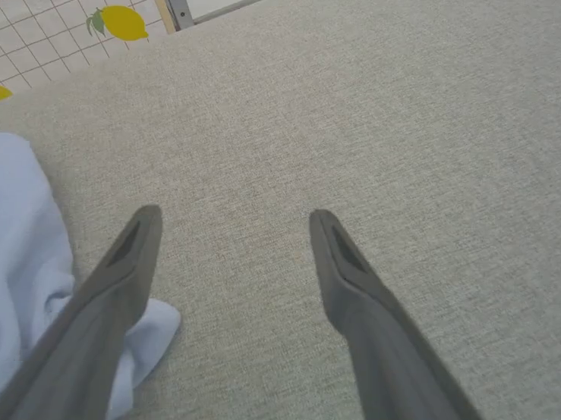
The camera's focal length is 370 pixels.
### Estimate the distance that separates pixel x=5, y=173 and pixel x=551, y=369. (in inches) Roughly is fine.
10 in

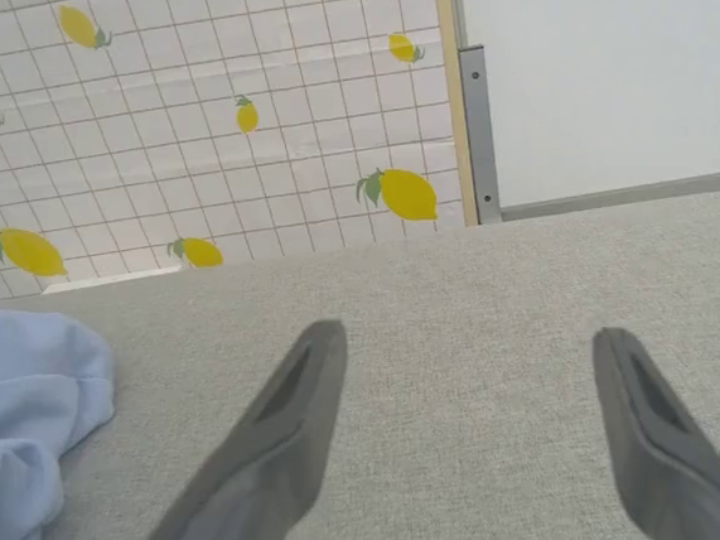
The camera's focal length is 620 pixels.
### Estimate the distance that separates pixel x=443, y=422 and pixel x=560, y=114. (in inches) Roughly is fine.
34 in

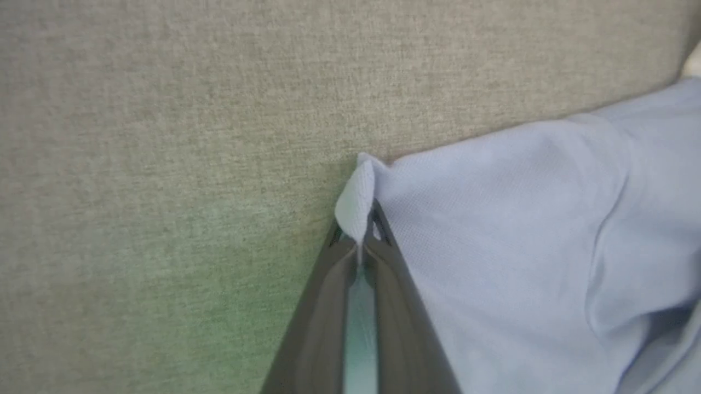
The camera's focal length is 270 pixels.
### Estimate the distance that separates pixel x=504, y=256 and pixel x=301, y=32. (in inches) Roughly is fine.
4 in

